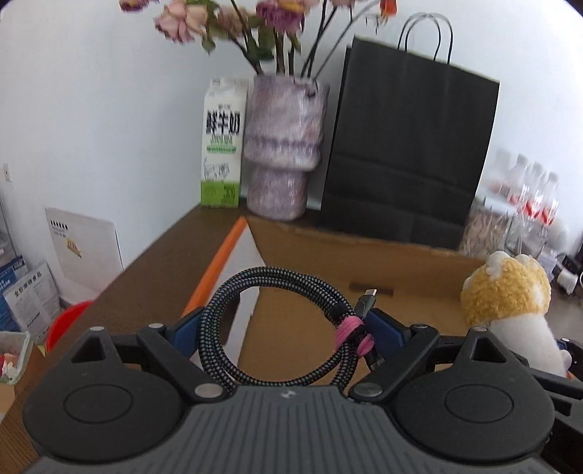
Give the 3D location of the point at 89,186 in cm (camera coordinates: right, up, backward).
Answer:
(-60.2, 17.3, -64.9)

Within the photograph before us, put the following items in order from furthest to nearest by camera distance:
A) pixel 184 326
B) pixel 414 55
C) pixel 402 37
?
1. pixel 402 37
2. pixel 414 55
3. pixel 184 326

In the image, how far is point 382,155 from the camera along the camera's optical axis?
1.292ft

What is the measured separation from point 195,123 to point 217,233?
0.28 m

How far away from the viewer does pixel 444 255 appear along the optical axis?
0.910 feet

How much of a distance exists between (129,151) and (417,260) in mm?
673

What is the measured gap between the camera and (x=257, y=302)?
0.933 feet

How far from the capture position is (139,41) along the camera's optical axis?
43.7 cm

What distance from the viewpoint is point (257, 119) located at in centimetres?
39.5

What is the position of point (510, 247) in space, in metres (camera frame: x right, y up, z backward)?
(0.423, -0.007, -0.393)

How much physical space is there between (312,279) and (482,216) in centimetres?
41.9

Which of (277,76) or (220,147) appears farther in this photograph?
(220,147)

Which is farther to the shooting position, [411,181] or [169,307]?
[411,181]

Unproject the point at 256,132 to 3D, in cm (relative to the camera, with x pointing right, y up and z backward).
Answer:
(-5.1, 17.5, -40.0)

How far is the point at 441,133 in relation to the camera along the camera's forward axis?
35.6 centimetres

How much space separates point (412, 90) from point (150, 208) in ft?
2.12

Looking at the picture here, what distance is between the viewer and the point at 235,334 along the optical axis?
0.23m

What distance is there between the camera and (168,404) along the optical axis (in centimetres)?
5.0

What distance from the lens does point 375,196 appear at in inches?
16.67

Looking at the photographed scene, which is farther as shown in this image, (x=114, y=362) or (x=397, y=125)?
(x=397, y=125)

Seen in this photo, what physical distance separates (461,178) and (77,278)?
127.8 centimetres

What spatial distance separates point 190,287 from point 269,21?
34.1cm

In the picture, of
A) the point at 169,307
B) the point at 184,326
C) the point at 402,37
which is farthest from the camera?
the point at 402,37
